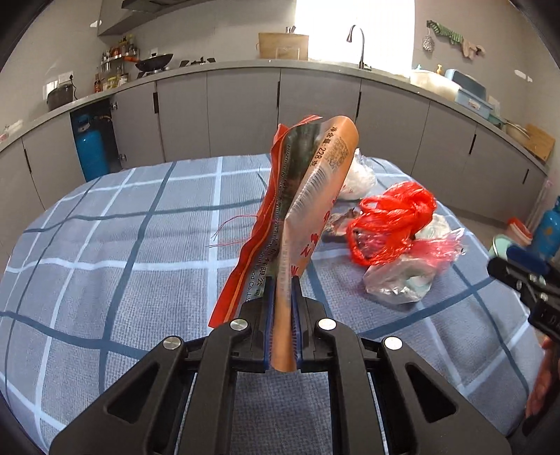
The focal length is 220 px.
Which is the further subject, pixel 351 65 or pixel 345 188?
pixel 351 65

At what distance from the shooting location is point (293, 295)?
9.8cm

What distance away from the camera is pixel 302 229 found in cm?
11.1

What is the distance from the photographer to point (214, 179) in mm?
357

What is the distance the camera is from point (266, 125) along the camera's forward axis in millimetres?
1109

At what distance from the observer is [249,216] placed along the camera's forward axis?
280mm

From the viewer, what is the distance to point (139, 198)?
1.011 feet

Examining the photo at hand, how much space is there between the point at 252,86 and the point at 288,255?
1.18 metres

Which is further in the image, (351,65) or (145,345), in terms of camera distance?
(351,65)

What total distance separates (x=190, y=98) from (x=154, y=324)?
1.30 meters

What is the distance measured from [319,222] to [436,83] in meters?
1.34

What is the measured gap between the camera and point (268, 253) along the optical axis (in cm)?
10.9

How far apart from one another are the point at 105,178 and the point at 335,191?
1.659ft

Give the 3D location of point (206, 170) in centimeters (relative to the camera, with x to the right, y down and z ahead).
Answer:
(-13.9, -11.2, 38.2)

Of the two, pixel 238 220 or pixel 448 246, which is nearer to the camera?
pixel 448 246

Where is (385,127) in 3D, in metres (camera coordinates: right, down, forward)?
(0.580, -0.563, 0.995)

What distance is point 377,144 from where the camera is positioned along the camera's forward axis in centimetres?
106.8

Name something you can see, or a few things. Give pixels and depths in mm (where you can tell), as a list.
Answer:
- orange snack wrapper (317, 195): 113 mm
- desk (105, 245): 221 mm
- white plastic bag (359, 174): 306 mm
- grey kitchen counter (245, 67): 891 mm
- sink tap (361, 61): 1073 mm
- pinkish clear plastic bag (413, 266)
